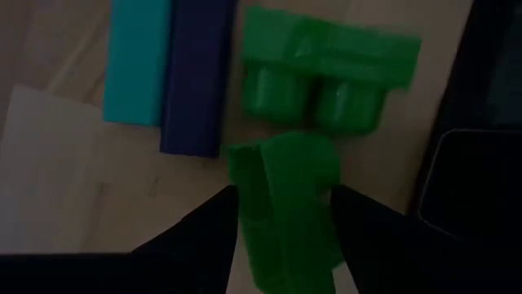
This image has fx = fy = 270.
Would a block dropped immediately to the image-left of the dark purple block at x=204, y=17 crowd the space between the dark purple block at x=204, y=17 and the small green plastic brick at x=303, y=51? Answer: no
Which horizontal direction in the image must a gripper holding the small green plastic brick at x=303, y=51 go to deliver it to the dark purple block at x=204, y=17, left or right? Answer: left
